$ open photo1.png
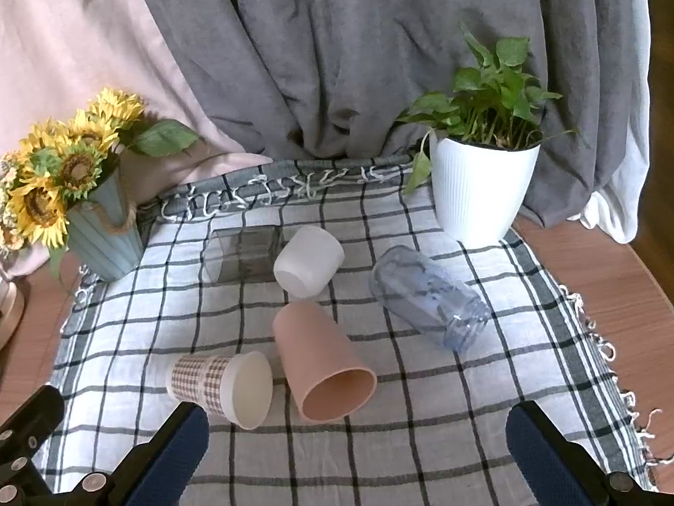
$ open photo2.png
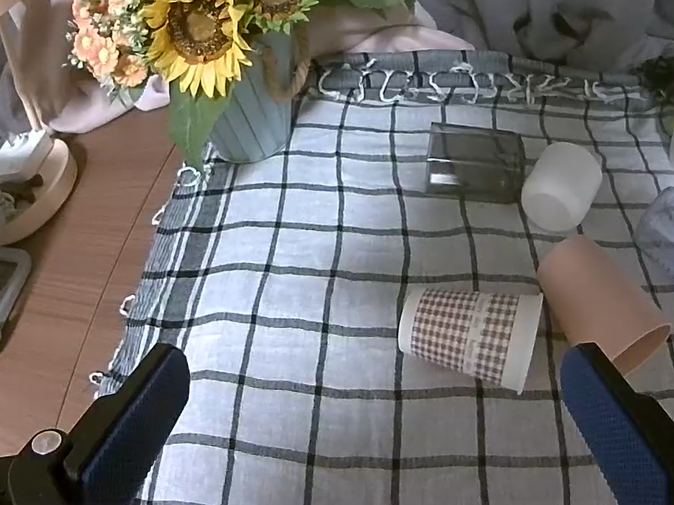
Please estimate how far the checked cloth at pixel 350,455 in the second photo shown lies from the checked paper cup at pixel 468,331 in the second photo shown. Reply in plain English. Roughly 4.7 inches in a straight line.
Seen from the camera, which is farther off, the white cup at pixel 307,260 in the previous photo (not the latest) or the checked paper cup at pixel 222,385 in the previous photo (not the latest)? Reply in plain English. Looks like the white cup.
